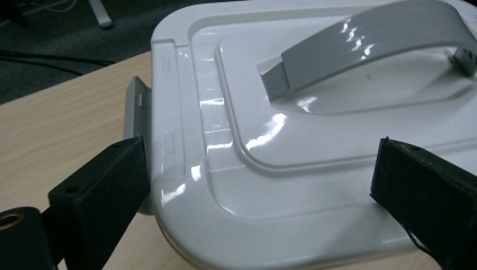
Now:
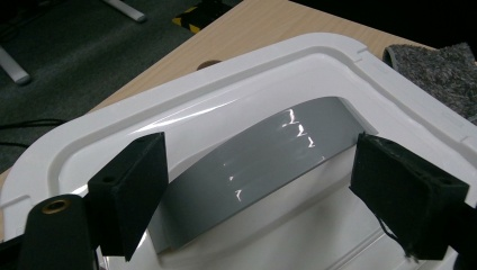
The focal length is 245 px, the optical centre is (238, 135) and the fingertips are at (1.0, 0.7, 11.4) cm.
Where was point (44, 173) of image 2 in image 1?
[185, 30]
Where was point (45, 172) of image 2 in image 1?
[186, 29]
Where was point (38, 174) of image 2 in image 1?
[181, 29]
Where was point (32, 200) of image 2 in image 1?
[175, 45]
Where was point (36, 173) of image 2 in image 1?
[179, 28]
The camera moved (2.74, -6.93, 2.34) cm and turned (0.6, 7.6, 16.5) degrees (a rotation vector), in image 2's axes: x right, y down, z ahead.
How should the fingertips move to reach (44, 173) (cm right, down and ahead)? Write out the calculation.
In image 1: (185, 30)
Lens distortion: small
Without the rotation = (185, 30) rotated by (-0.6, -7.6, -16.5) degrees = (121, 53)
Shift in y = 53 - 173 = -120 px
Pixels from centre = 53 - 135 = -82 px
Depth = (focal length * move down - pixels from centre * move ahead) / shift = (245 * (-6.93) - (-82) * 2.34) / (-120) = (-1697.85 - (-191.88)) / (-120) = -1505.97 / (-120) = 12.5 cm
Right of the camera = (x - centre x) * depth / focal length = (44 - 238) * 12.5 / 245 = -9.9 cm
Down from the camera = (y - centre y) * depth / focal length = (173 - 135) * 12.5 / 245 = 1.9 cm
From the fingertips = (right, down, depth) - fingertips = (-9.9, 1.9, 12.5) - (1.0, 0.7, 11.4) = (-10.9, 1.2, 1.1) cm
Between the fingers? no
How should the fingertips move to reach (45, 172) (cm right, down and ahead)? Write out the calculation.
In image 1: (186, 29)
Lens distortion: small
Without the rotation = (186, 29) rotated by (-0.6, -7.6, -16.5) degrees = (122, 52)
Shift in y = 52 - 172 = -120 px
Pixels from centre = 52 - 135 = -83 px
Depth = (focal length * move down - pixels from centre * move ahead) / shift = (245 * (-6.93) - (-83) * 2.34) / (-120) = (-1697.85 - (-194.22)) / (-120) = -1503.63 / (-120) = 12.5 cm
Right of the camera ~ -10.0 cm
Down from the camera ~ 2.0 cm
From the fingertips = (right, down, depth) - fingertips = (-10.0, 2.0, 12.5) - (1.0, 0.7, 11.4) = (-11.0, 1.3, 1.1) cm
Between the fingers? no
